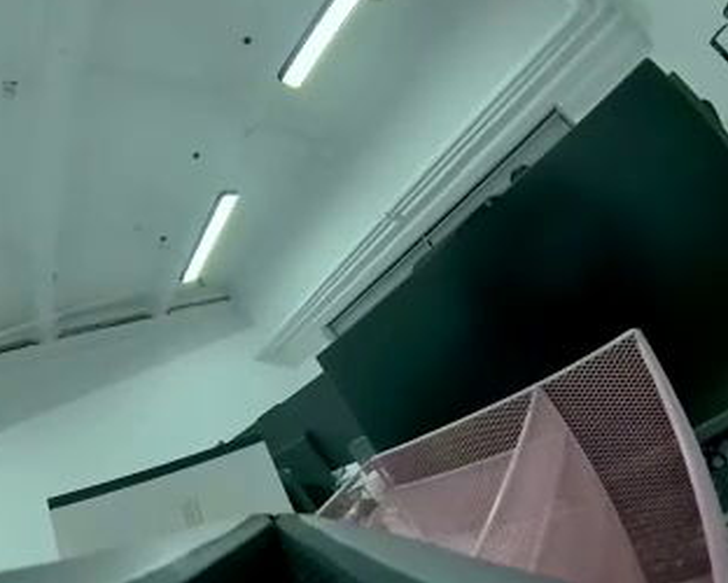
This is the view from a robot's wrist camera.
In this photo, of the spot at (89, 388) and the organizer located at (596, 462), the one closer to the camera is the organizer located at (596, 462).
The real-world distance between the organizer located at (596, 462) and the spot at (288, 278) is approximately 3.9 m.
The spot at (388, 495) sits 0.4 m from the camera.
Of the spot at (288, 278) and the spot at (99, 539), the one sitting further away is the spot at (288, 278).
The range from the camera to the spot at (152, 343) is 3.4 m.
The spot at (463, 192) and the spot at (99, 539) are 3.5 m apart.
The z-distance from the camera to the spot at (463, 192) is 3.3 m.
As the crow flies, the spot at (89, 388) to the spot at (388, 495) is 3.6 m.
